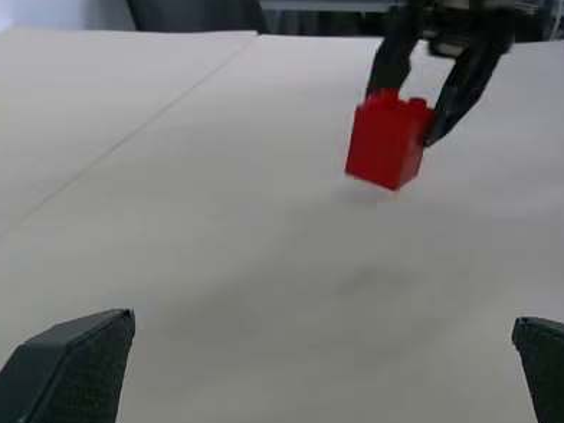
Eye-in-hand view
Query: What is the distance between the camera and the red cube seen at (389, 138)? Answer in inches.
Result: 12 in
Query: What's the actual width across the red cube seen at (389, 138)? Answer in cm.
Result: 4 cm
